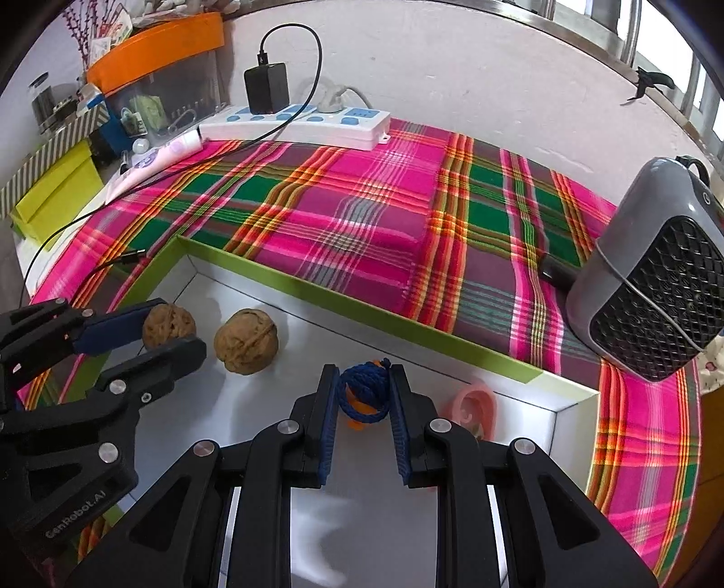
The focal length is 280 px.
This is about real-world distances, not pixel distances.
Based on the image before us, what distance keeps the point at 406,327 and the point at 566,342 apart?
11.6 centimetres

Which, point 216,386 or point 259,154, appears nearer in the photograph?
point 216,386

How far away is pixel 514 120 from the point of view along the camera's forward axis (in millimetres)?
292

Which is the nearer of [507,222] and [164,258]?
[164,258]

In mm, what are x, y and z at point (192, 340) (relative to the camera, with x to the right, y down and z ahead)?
(-72, 16, 104)

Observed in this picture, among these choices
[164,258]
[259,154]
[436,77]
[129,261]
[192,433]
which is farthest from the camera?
[436,77]

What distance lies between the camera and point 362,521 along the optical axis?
9.3cm

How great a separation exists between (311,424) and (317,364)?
0.05 meters

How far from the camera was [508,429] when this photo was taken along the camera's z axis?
0.372 ft

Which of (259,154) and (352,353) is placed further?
(259,154)

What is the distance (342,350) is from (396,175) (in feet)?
0.56

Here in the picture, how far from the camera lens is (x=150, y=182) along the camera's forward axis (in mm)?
236

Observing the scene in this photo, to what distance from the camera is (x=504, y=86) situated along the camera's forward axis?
25.8 centimetres

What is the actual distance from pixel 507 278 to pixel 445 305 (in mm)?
53

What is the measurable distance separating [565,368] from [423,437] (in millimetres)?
121

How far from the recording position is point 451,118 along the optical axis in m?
0.33

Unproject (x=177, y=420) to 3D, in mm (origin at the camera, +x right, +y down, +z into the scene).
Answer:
(-95, 60, 112)

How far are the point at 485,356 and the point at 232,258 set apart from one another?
0.12 meters

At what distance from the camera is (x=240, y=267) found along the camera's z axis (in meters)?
0.13

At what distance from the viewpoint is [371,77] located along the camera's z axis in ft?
1.04

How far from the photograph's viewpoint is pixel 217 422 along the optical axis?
11.4 centimetres

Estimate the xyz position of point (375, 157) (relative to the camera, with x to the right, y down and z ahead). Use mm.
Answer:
(15, -145, 250)

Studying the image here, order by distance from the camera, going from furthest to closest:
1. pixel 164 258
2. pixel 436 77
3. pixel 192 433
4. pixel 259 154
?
pixel 436 77 → pixel 259 154 → pixel 164 258 → pixel 192 433
